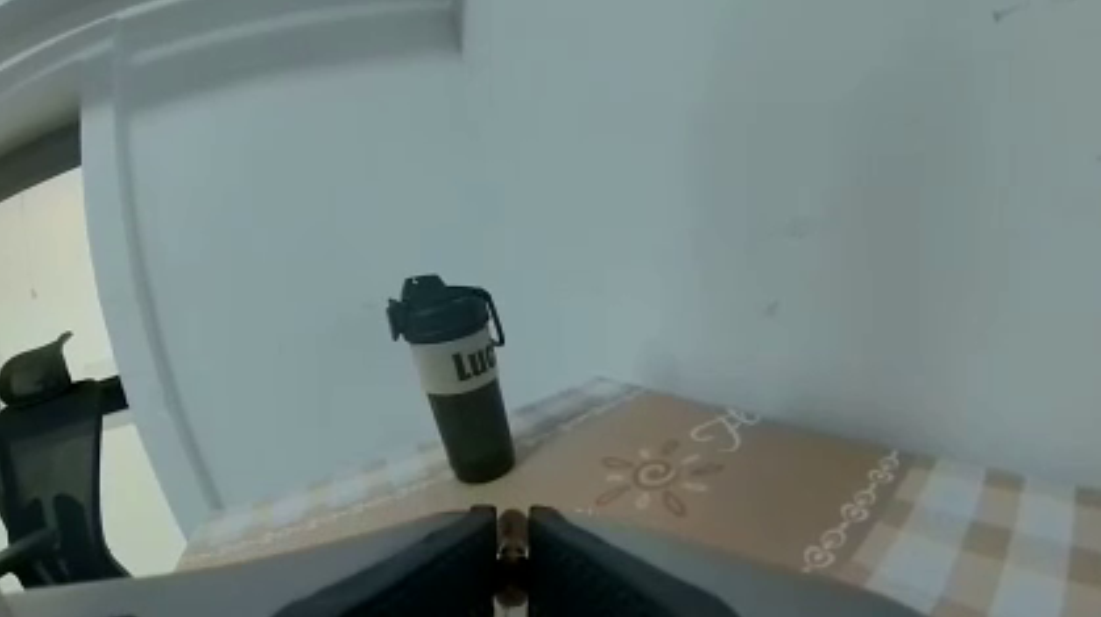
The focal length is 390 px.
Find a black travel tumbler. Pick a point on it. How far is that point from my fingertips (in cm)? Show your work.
Where the fingertips would meet: pixel (482, 496), depth ≈ 10.7 cm
Black travel tumbler: pixel (455, 376), depth ≈ 36.1 cm
Ahead = object depth - fingertip depth = 36.1 - 10.7 = 25.4 cm
Right of the fingertips ≈ -4.1 cm
Down from the fingertips ≈ 0.8 cm
Distance = sqrt(ahead^2 + right^2 + down^2) = sqrt(25.4^2 + (-4.1)^2 + 0.8^2) = 25.7 cm
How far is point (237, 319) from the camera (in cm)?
87.9
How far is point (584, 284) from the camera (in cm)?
72.3
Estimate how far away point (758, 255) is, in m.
0.380
